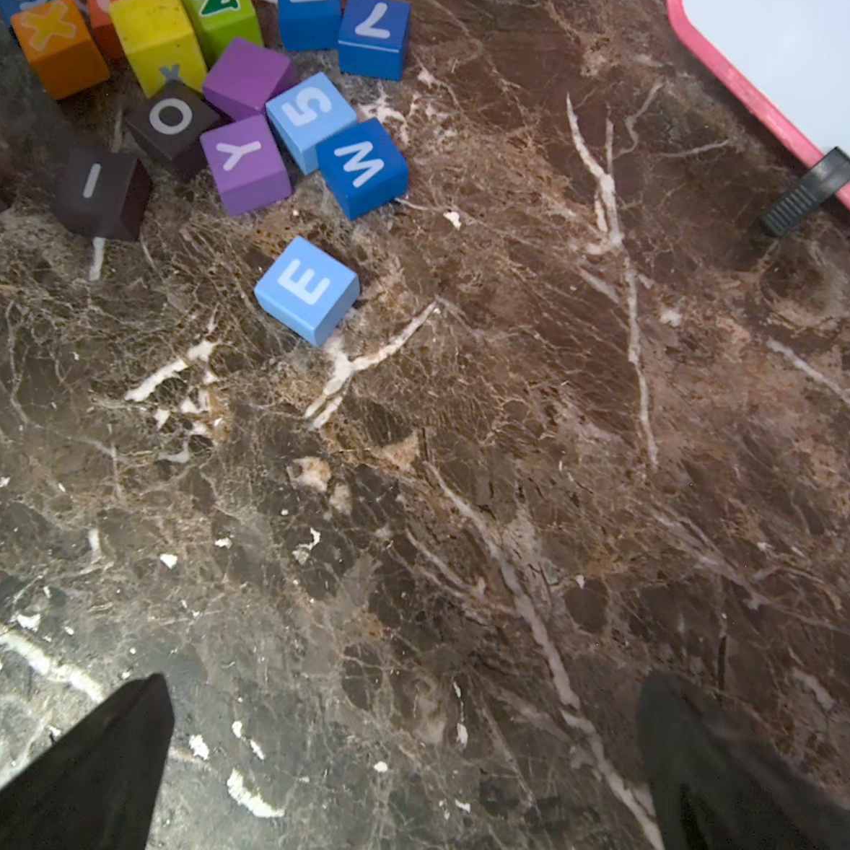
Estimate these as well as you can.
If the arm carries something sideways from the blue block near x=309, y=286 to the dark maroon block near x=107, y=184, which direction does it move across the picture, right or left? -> Left.
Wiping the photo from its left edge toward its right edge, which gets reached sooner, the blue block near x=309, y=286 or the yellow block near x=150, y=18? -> The yellow block.
